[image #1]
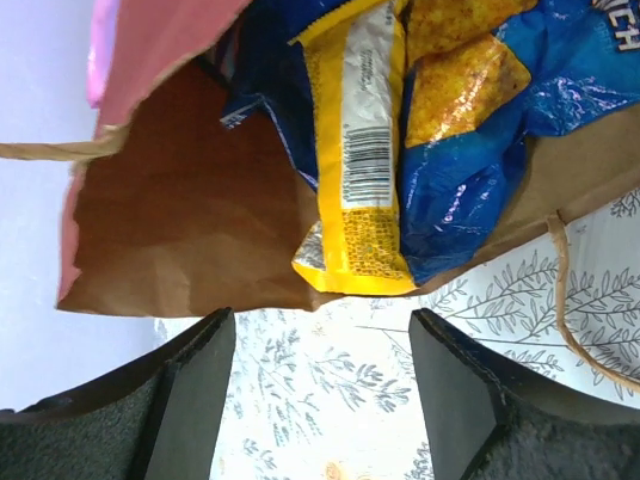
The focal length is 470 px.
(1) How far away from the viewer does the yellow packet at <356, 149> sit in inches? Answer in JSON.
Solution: {"value_in": 7}
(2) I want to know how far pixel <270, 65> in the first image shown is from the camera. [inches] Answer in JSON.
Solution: {"value_in": 9}
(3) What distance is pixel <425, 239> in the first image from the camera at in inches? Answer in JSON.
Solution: {"value_in": 8}
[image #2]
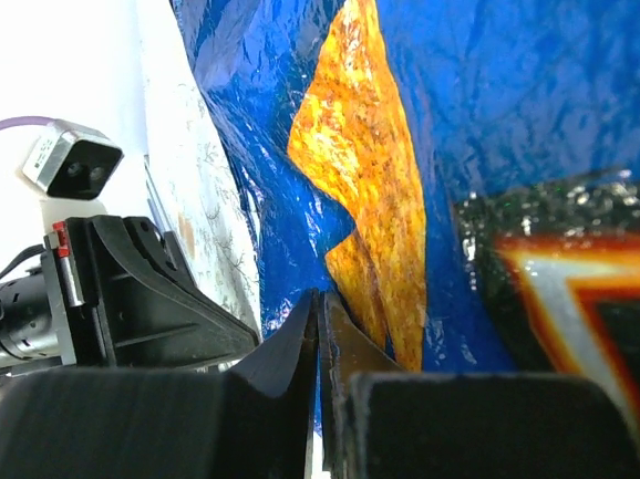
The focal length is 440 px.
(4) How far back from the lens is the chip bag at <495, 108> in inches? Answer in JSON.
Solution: {"value_in": 3}
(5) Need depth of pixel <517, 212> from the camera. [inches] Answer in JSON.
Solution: {"value_in": 3}
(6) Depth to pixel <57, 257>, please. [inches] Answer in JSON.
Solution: {"value_in": 9}
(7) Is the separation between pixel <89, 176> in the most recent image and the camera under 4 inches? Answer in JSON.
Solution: {"value": false}
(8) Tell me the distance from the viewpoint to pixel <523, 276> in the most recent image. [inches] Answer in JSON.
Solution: {"value_in": 3}
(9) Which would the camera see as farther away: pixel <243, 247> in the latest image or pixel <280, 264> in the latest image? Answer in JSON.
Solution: {"value": "pixel <243, 247> in the latest image"}
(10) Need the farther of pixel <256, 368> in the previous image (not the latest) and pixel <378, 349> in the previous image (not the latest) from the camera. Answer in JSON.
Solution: {"value": "pixel <256, 368> in the previous image (not the latest)"}
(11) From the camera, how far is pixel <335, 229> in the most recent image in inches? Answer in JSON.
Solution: {"value_in": 5}
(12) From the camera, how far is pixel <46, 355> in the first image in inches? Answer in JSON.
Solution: {"value_in": 26}
